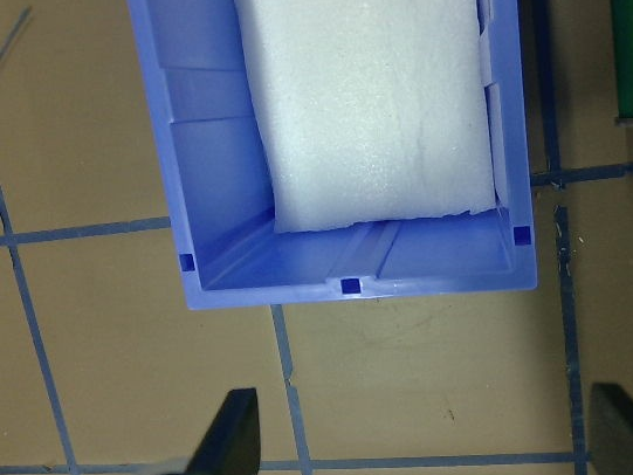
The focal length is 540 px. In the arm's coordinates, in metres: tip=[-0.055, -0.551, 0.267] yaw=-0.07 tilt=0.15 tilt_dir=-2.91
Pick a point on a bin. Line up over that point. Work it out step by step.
Bin: at (235, 263)
Going straight down, the gripper lands at: (439, 261)
Error right in the picture ≈ -0.133 m
Error up in the picture ≈ -0.009 m
Picture right, in the arm's axes = (cos(yaw), sin(yaw)) = (cos(-0.07), sin(-0.07)) = (0.998, -0.070)
Picture up, in the arm's axes = (-sin(yaw), cos(yaw)) = (0.070, 0.998)
Move = error right × picture right + error up × picture up = -0.133 × (0.998, -0.070) + (-0.009) × (0.070, 0.998) = (-0.133, 0.000) m
New position = tip + move = (-0.055, -0.551) + (-0.133, 0.000) = (-0.188, -0.551) m
Distance to move = √((-0.133)² + 0.000²) = 0.133 m
Lined up before moving (within 0.02 m)? 0.133 ≥ 0.02, so no
